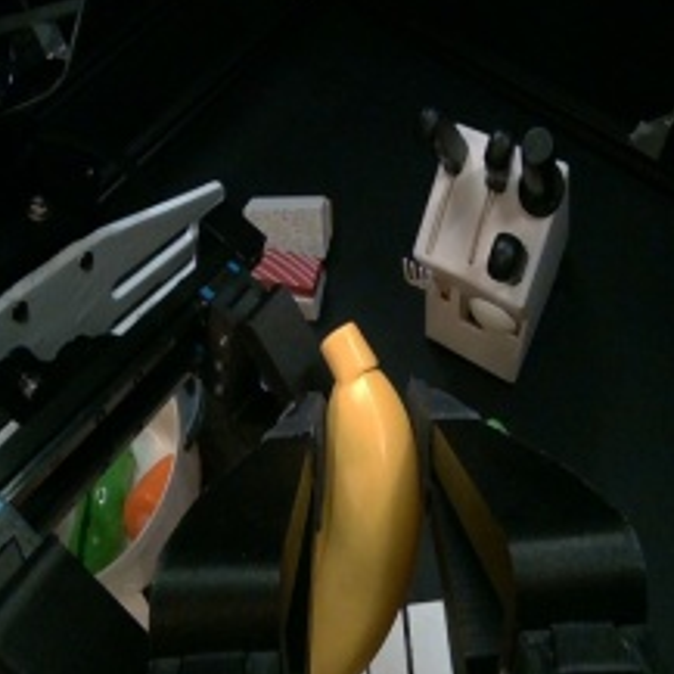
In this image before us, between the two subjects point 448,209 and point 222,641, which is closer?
point 222,641

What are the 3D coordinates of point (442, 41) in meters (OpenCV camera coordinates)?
(0.109, -0.227, 0.503)

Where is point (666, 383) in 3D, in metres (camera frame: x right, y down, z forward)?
(0.229, 0.024, 0.332)

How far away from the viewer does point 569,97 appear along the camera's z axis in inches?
17.41

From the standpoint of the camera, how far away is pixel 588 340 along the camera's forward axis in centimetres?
35.6

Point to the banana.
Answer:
(368, 517)

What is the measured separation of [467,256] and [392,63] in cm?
31.6

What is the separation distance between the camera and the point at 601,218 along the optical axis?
401 millimetres

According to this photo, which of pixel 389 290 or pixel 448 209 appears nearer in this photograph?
pixel 448 209

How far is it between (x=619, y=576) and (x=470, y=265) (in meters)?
0.221

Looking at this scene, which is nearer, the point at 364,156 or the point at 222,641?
the point at 222,641

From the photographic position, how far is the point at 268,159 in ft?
1.643

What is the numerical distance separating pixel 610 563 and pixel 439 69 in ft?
1.669

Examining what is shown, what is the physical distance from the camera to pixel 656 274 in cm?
37.0

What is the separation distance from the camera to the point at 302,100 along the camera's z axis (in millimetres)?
533

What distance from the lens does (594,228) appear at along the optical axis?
39.8 cm

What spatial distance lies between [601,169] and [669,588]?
0.268 metres

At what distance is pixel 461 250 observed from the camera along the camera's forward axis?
283mm
